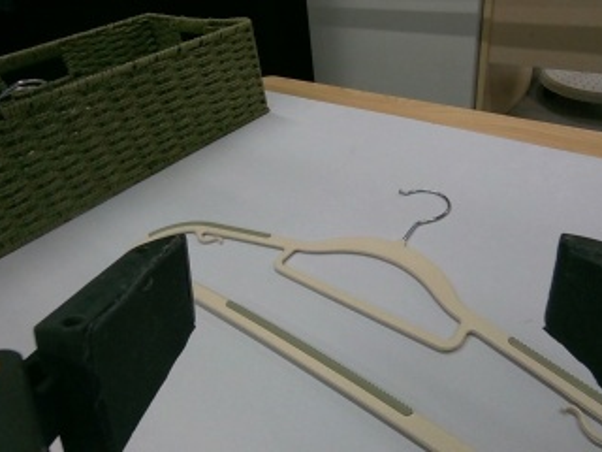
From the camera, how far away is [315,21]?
1721mm

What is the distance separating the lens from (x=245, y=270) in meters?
0.331

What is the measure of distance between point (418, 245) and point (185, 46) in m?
0.342

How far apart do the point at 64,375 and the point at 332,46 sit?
1.852m

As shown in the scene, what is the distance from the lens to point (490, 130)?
18.70 inches

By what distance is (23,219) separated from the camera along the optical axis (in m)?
0.406

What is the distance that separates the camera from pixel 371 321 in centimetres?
27.0

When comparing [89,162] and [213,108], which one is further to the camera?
[213,108]

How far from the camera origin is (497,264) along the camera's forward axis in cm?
28.7

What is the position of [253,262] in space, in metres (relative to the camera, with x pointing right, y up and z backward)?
(-0.038, -0.030, -0.338)

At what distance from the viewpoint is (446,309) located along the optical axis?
0.265 m

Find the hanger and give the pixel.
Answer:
[358,264]

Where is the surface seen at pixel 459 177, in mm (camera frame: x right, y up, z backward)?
(152, 46, -380)

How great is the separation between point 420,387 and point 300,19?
157.7 centimetres

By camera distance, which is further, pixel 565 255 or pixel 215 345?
pixel 215 345

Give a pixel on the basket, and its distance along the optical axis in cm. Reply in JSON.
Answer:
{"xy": [76, 121], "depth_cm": 41.2}

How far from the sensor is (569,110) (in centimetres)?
165.5

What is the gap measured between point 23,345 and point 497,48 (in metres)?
1.528

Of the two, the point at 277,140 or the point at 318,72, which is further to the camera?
the point at 318,72
